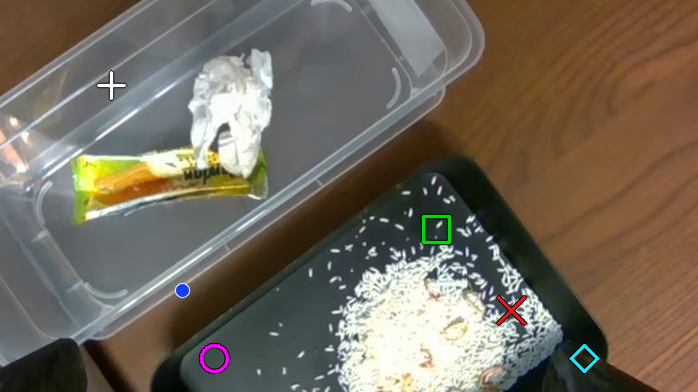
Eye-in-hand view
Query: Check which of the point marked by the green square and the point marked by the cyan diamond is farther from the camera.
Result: The point marked by the green square is further away.
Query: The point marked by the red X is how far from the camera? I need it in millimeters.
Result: Roughly 361mm from the viewpoint.
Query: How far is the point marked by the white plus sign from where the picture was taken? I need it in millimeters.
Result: It's about 293mm away.
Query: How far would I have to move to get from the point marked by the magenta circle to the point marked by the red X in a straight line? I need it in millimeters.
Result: Approximately 226mm.
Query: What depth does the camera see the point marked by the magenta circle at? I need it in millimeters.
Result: The camera is 336mm from the point marked by the magenta circle.
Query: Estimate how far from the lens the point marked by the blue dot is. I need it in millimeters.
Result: Maybe 338mm.
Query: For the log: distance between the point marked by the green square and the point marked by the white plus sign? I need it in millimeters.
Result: It's about 249mm.
